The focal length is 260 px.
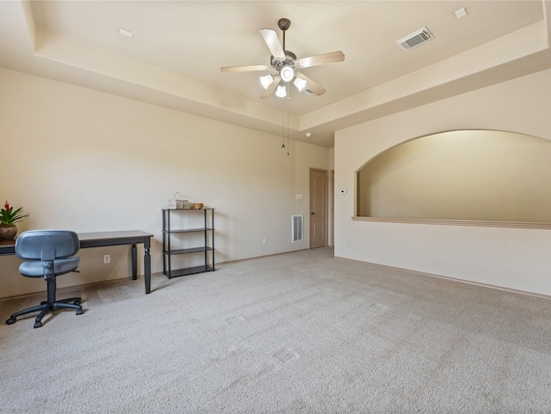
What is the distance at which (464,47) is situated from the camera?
3063 millimetres

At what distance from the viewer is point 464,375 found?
171cm

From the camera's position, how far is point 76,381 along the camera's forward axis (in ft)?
5.81

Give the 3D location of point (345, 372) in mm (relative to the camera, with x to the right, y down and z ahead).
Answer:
(493, 1161, 1779)

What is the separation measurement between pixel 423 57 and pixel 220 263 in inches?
186

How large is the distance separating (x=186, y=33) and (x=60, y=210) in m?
2.88

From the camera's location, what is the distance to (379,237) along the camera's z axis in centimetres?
490

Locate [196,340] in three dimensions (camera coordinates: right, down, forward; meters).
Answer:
(-0.68, 1.16, 2.25)

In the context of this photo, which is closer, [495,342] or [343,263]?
[495,342]

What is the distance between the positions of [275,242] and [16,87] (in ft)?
15.9

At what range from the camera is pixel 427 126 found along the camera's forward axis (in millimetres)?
4104

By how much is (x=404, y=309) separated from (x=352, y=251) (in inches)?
101

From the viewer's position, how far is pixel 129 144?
13.7 ft

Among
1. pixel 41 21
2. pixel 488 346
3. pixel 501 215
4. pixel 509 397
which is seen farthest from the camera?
pixel 501 215

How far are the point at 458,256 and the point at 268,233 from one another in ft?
12.0

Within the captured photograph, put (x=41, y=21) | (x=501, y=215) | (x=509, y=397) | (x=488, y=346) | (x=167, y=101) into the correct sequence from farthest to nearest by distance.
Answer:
(x=501, y=215)
(x=167, y=101)
(x=41, y=21)
(x=488, y=346)
(x=509, y=397)

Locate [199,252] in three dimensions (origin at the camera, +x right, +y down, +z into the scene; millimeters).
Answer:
(-1409, 858, 4910)

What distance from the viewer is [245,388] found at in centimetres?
166

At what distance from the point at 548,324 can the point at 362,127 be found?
3.97 m

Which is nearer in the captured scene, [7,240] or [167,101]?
[7,240]

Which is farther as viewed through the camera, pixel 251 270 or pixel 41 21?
pixel 251 270

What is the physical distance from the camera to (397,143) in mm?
4543

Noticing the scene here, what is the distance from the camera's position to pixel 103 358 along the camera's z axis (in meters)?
2.03
